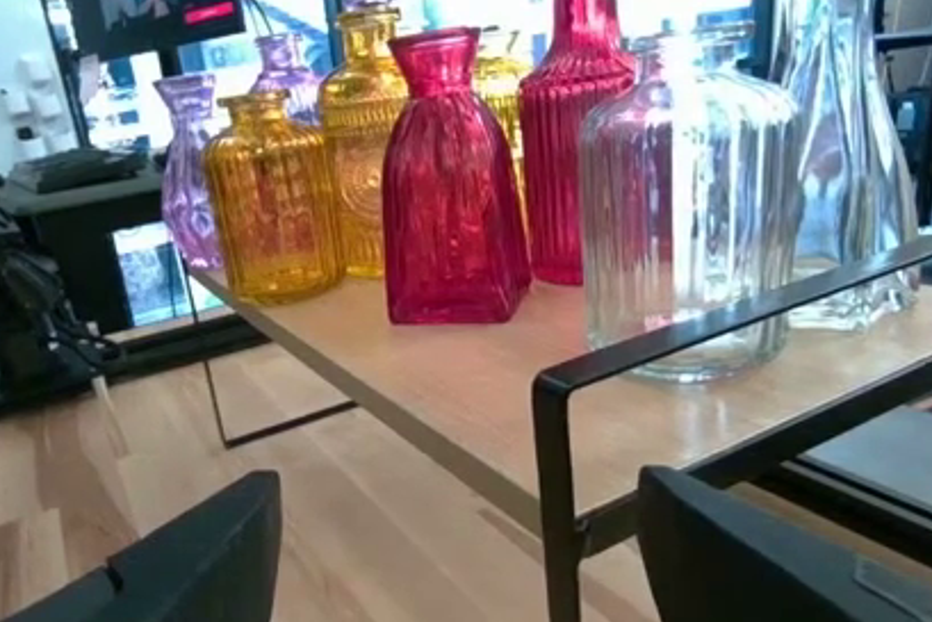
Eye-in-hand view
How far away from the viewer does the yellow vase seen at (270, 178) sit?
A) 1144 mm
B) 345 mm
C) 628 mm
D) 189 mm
B)
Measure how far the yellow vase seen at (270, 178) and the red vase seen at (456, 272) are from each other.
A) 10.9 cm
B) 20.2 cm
A)
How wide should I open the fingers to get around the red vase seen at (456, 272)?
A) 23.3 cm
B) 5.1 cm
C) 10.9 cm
B)
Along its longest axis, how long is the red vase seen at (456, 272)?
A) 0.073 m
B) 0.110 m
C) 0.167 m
B)
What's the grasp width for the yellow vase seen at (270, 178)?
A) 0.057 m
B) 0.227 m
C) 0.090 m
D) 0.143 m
A)
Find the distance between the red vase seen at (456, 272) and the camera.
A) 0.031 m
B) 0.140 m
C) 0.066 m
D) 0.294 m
D)
